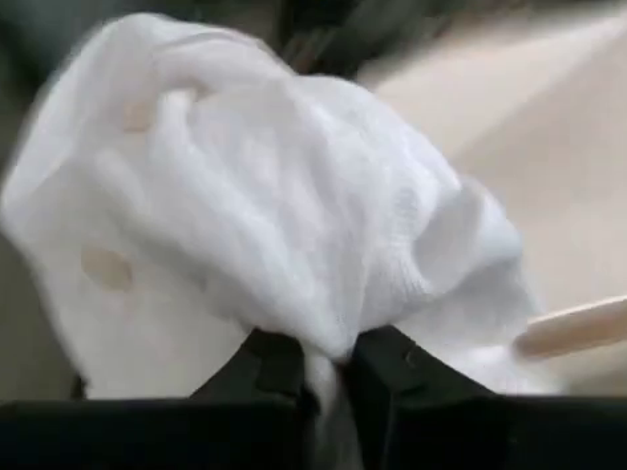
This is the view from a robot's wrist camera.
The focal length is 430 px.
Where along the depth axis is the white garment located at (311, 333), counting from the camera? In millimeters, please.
79 millimetres.

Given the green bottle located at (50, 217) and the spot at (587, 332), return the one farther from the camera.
Not in this picture.

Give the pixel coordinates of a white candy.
Not visible.

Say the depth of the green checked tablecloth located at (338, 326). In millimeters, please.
Not in this picture.

